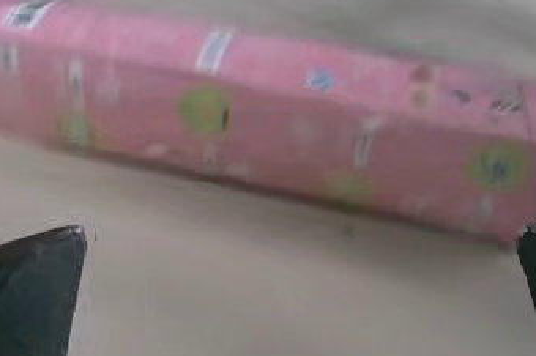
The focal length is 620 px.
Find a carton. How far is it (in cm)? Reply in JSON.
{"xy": [262, 123], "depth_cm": 25.5}
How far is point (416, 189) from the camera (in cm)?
25.5
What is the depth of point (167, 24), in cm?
27.2
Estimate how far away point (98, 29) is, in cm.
26.5
